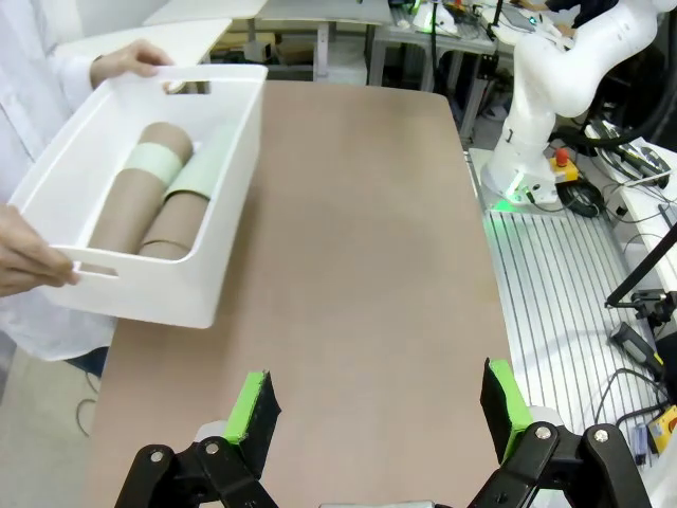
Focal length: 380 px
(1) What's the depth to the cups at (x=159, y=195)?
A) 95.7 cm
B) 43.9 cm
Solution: B
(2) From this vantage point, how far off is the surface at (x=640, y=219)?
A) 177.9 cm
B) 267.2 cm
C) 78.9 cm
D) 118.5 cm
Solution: C
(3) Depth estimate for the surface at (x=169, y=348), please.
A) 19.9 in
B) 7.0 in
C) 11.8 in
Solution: A
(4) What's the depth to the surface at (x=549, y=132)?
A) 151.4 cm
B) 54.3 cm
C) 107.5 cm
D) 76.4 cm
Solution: D
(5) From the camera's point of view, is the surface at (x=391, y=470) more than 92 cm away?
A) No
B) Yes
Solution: A
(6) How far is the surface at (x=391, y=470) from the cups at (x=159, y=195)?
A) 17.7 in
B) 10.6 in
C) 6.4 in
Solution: A
